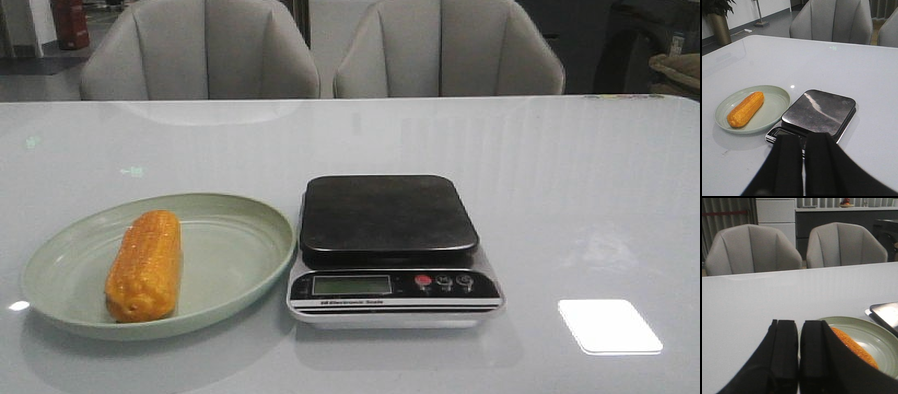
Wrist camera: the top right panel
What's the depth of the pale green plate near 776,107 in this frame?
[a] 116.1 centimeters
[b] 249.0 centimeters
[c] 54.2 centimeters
[c]
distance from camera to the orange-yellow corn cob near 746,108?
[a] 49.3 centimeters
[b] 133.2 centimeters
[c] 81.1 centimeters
[a]
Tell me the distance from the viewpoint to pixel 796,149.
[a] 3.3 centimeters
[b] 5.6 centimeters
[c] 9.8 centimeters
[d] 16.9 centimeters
[c]
